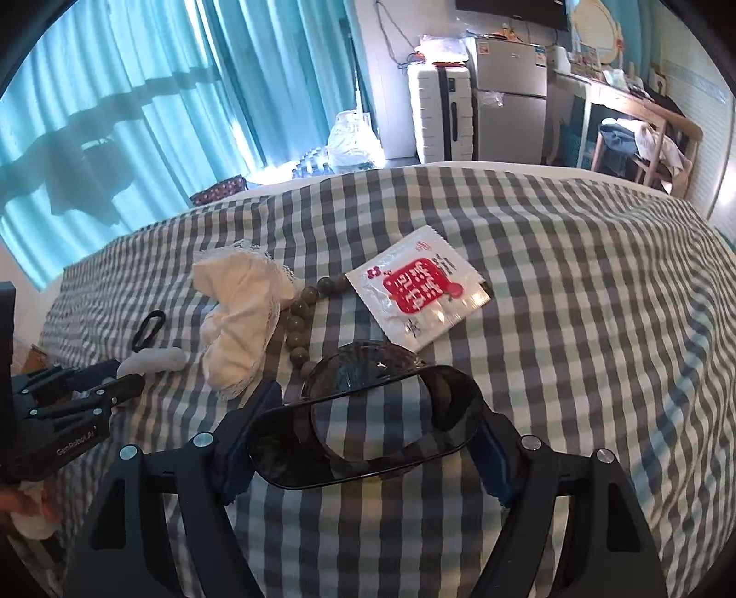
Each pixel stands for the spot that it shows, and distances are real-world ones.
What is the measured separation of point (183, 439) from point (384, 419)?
13.1 cm

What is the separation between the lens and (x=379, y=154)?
129.0 cm

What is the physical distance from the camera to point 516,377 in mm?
129

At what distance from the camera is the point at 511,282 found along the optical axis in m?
0.148

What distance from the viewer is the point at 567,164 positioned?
52.20 inches

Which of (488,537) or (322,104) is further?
(322,104)

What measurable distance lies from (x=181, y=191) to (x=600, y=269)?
1475mm

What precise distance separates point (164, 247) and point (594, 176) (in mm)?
476

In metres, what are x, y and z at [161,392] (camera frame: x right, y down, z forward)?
(-0.154, 0.063, 0.163)

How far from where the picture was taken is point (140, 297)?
0.225 metres

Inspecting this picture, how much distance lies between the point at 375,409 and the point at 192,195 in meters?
1.664

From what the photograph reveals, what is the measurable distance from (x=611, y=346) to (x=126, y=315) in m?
0.407

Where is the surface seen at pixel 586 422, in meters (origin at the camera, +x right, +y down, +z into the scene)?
(0.114, 0.060, 0.107)

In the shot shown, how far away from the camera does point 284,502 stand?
11.0cm

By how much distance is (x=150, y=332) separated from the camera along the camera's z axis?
0.197 m

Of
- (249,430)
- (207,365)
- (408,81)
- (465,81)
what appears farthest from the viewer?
(408,81)

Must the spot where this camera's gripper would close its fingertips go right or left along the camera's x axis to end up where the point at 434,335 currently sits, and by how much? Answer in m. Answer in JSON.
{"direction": "right", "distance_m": 0.033}

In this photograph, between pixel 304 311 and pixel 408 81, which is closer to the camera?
pixel 304 311

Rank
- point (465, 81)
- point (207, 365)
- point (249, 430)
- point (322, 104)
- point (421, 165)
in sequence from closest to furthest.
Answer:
point (249, 430) → point (207, 365) → point (421, 165) → point (465, 81) → point (322, 104)

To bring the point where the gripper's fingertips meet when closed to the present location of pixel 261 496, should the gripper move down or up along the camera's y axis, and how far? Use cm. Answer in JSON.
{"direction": "down", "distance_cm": 5.8}

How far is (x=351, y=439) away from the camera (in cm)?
12.9

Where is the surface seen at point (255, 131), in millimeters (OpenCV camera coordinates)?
(-781, -1218, 1568)

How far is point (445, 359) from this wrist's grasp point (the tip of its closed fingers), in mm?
42

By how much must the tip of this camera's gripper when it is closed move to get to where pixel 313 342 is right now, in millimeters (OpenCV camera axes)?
(-35, -16, 39)

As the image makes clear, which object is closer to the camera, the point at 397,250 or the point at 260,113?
the point at 397,250

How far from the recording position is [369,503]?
10.8 cm

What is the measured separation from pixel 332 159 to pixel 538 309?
1.366 m
